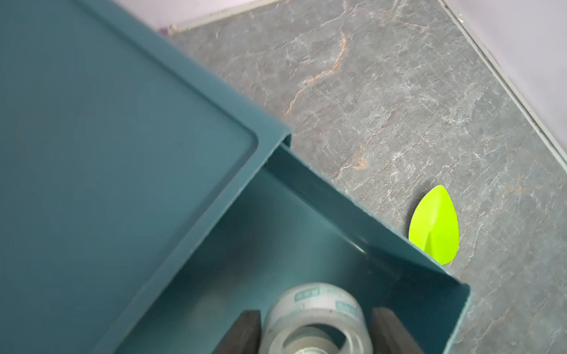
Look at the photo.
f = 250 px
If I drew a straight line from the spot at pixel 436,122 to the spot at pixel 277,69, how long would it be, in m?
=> About 0.264 m
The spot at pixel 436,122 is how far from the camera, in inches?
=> About 14.7 in
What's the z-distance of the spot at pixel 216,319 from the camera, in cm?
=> About 15.5 cm
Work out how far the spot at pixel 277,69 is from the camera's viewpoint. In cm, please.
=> About 39.2 cm
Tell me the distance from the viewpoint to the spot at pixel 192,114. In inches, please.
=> About 4.6 in
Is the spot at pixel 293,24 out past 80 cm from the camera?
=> No
